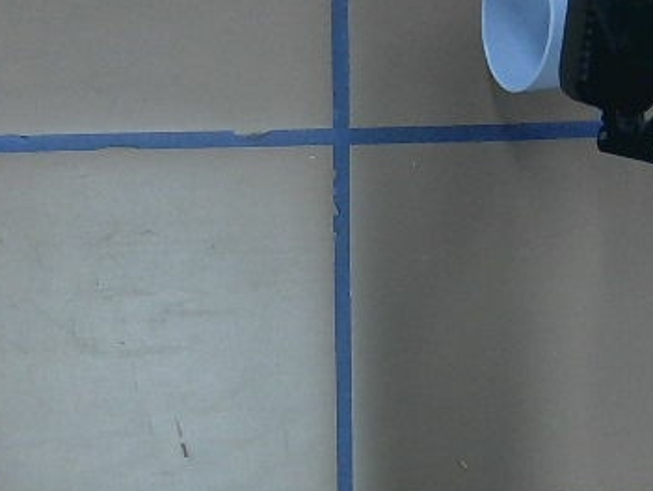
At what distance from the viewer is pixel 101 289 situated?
1.763 feet

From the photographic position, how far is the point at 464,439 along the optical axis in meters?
0.55

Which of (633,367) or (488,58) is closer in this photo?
(488,58)

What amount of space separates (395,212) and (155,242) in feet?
0.48

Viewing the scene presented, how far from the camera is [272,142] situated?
528 millimetres

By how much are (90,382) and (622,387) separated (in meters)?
0.34

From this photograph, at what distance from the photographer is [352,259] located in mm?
536

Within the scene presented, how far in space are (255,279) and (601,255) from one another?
21.3 cm

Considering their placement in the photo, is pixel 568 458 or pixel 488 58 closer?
pixel 488 58

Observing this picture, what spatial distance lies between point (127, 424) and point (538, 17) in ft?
1.13

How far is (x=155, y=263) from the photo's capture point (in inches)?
21.09

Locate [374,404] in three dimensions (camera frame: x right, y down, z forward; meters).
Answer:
(0.031, 0.101, 0.546)

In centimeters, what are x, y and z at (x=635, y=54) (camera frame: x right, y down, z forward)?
(11.1, -6.8, 32.0)

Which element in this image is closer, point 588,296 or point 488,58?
point 488,58

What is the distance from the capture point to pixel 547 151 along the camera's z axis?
53.0cm

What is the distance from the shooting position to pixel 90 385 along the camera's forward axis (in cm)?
54.4

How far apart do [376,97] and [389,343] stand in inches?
5.89

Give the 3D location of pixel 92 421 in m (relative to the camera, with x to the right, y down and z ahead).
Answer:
(-0.149, 0.112, 0.546)

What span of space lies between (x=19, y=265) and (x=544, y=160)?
1.069 ft

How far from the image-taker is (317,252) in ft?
1.76

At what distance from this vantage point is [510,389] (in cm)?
54.6
